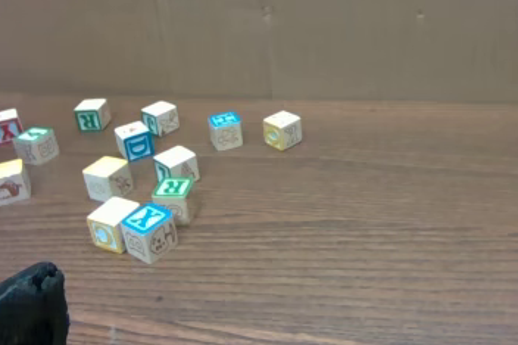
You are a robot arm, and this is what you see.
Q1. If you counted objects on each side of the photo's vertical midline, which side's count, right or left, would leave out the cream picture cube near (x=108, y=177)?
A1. right

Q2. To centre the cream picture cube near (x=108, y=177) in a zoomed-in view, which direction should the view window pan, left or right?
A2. left

